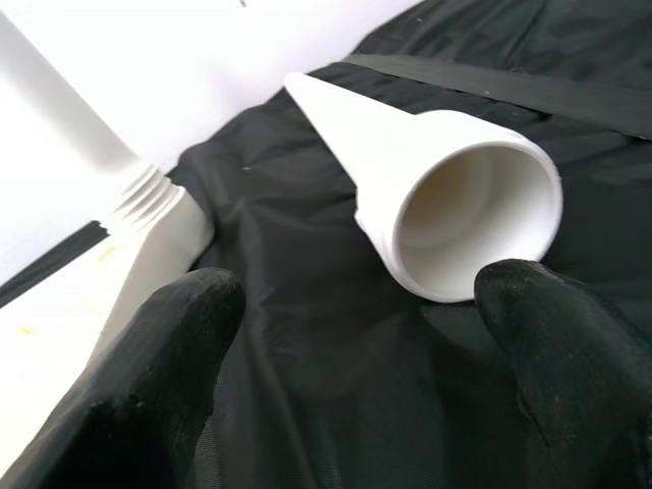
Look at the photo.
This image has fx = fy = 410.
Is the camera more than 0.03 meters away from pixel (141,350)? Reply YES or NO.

YES

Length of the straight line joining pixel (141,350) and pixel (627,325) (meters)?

0.078

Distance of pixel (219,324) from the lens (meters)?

0.086

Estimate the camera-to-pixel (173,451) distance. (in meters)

0.065

